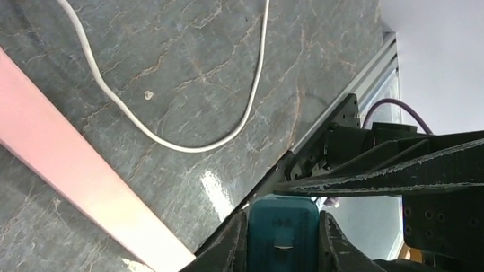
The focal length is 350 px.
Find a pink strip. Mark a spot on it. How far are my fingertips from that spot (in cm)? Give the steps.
Where the fingertips would meet: pixel (285, 214), depth ≈ 14.9 cm
Pink strip: pixel (33, 130), depth ≈ 16.0 cm
Forward = object depth − fingertip depth = 16.0 − 14.9 = 1.1 cm
Right of the fingertips ≈ -11.6 cm
Down from the fingertips ≈ -3.7 cm
Total distance = √(forward² + right² + down²) = √(1.1² + (-11.6)² + (-3.7)²) = 12.2 cm
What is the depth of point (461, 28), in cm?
60.2
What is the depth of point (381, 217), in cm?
77.4
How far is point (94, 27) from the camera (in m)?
0.225
